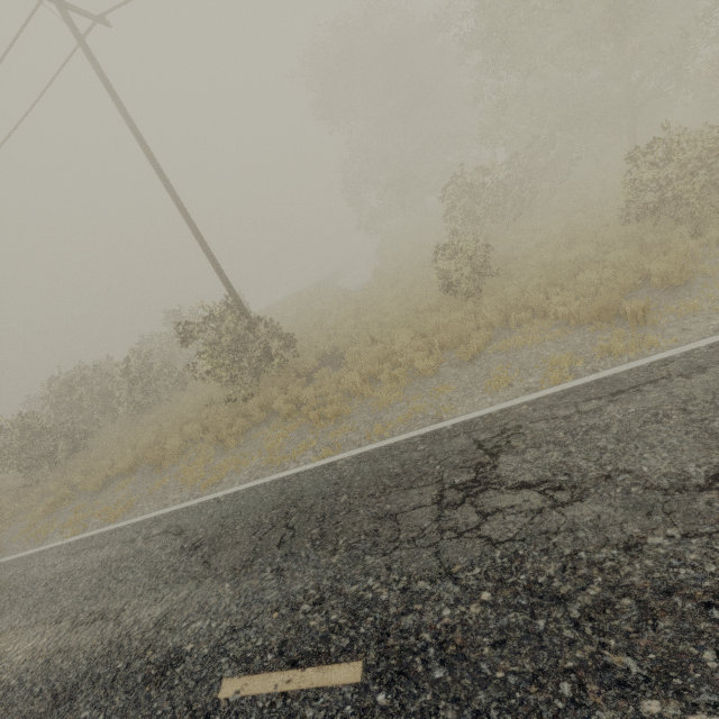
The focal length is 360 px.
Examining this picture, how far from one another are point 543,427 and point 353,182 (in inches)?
1203

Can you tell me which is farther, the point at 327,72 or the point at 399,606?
the point at 327,72

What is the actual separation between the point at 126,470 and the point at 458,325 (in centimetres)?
1131

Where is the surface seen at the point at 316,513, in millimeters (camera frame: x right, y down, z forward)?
(-707, 2526, 5879)

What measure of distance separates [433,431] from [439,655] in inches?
136

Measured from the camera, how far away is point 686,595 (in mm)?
2977

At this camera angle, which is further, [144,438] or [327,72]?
[327,72]

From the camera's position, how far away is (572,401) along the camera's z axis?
5547mm

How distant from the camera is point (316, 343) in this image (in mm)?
15422

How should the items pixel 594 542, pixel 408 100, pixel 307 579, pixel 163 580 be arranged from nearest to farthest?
pixel 594 542
pixel 307 579
pixel 163 580
pixel 408 100

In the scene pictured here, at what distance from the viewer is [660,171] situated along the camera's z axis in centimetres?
884

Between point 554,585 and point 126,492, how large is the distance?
11354 mm

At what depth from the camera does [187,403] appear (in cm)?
1540

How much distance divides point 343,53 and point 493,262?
23.9 meters

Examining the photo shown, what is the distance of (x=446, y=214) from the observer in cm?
1675

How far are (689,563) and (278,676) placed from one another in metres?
4.18

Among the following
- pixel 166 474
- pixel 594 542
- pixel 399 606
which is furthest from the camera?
pixel 166 474

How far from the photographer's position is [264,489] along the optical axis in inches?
286

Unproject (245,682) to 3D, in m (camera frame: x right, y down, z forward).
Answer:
(-1.26, 3.58, 3.98)

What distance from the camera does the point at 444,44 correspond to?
26328 mm

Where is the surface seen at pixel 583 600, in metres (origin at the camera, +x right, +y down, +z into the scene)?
(2.03, 2.19, 3.26)

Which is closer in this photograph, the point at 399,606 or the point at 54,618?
the point at 399,606

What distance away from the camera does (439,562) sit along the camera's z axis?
4.19 m
